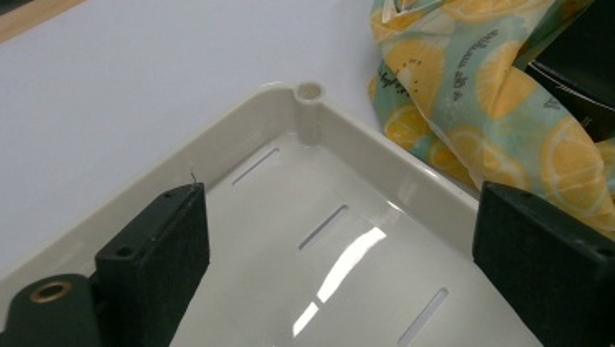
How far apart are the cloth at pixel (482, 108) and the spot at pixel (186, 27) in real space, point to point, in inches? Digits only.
9.1

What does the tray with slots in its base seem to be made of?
It seems to be made of smooth, glossy plastic.

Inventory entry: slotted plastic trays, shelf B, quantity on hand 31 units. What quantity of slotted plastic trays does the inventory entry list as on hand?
31 units

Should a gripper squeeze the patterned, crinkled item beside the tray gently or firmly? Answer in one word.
Gently

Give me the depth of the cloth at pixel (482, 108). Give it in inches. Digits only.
5.9

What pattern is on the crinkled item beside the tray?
Yellow-orange citrus slices

